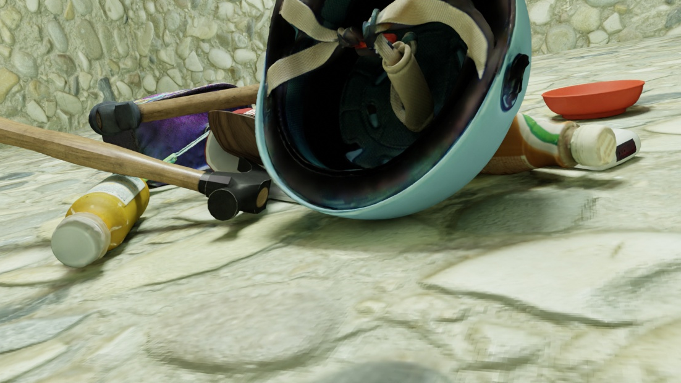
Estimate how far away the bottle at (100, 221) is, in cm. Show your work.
Edge pixels: (133, 177), (68, 266)
True size ≈ 10.1 cm
Size in pixels = sqrt((133 - 68)^2 + (266 - 177)^2) = 110 px
Focal length ≈ 570 px
Distance = focal length * true size / size in pixels = 570 * 10.1 / 110 = 52.3 cm
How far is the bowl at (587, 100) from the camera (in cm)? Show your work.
Edge pixels: (541, 96), (645, 83)
True size ≈ 13.6 cm
Size in pixels = sqrt((645 - 541)^2 + (96 - 83)^2) = 105 px
Distance = focal length * true size / size in pixels = 570 * 13.6 / 105 = 73.8 cm
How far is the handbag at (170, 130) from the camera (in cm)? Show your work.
Edge pixels: (89, 122), (234, 86)
True size ≈ 23.4 cm
Size in pixels = sqrt((234 - 89)^2 + (122 - 86)^2) = 149 px
Distance = focal length * true size / size in pixels = 570 * 23.4 / 149 = 89.5 cm
